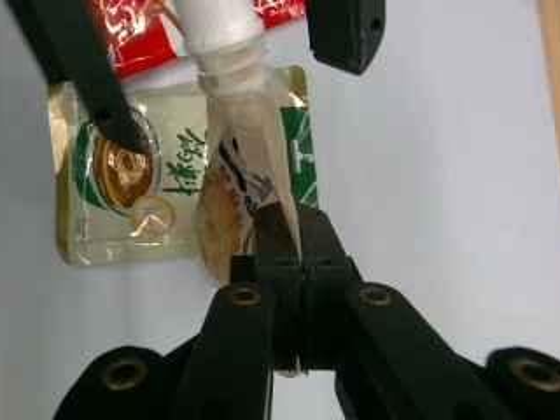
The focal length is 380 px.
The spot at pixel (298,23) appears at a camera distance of 12.2 in.
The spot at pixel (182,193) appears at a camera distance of 10.0 in.
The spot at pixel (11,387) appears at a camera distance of 8.5 in.
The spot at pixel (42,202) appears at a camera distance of 9.1 in.
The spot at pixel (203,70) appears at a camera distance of 2.8 in.
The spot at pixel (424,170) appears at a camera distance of 13.1 in.
